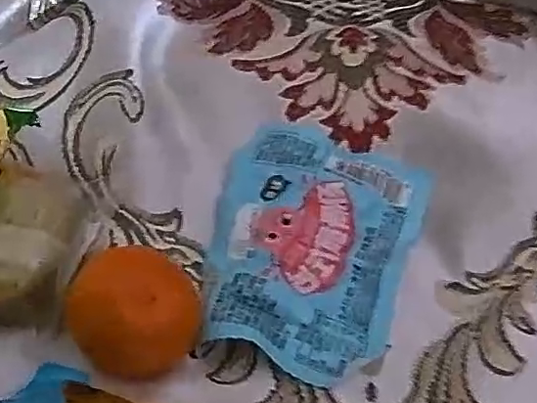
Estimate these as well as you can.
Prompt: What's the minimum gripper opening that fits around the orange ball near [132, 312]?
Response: About 3.8 centimetres

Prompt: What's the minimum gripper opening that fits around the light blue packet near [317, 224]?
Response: About 6.1 centimetres

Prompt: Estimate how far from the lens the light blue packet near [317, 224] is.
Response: About 22.4 centimetres

